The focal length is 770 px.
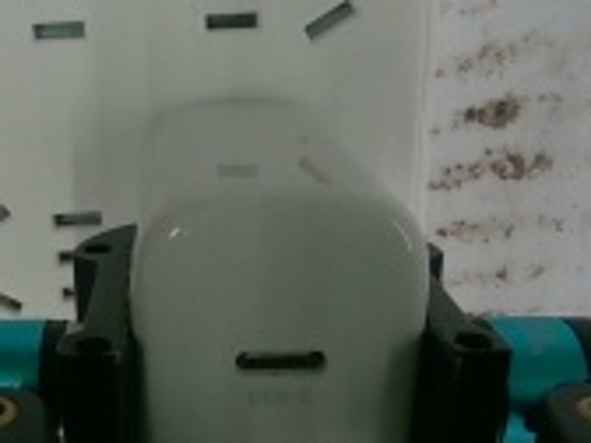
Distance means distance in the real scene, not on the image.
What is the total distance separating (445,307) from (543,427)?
20 mm

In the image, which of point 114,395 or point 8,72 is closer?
point 114,395

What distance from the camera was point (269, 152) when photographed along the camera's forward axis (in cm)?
8.3

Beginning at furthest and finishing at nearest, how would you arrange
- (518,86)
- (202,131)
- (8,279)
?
1. (518,86)
2. (8,279)
3. (202,131)

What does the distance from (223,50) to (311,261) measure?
0.047 metres

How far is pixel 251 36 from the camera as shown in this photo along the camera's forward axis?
0.112 meters

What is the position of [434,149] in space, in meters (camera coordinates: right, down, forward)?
(0.026, -0.014, 0.154)

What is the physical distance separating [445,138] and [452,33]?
20 mm

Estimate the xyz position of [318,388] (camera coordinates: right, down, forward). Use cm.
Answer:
(0.2, 1.8, 8.1)

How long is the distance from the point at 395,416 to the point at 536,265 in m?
0.091

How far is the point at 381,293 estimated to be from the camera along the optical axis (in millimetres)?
79

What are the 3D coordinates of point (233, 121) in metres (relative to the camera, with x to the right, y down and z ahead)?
(-0.009, -0.014, 0.107)

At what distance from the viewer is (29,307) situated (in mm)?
120

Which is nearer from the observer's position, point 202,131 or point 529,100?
point 202,131

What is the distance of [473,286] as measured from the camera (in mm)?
166

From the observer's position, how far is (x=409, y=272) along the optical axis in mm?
80

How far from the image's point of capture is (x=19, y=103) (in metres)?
0.110

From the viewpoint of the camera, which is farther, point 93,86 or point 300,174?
point 93,86

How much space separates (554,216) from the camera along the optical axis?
0.536 feet

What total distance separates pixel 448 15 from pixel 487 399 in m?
0.085

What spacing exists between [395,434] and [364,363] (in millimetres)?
10

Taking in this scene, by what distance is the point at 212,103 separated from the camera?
115mm

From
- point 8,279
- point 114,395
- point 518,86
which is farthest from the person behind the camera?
point 518,86
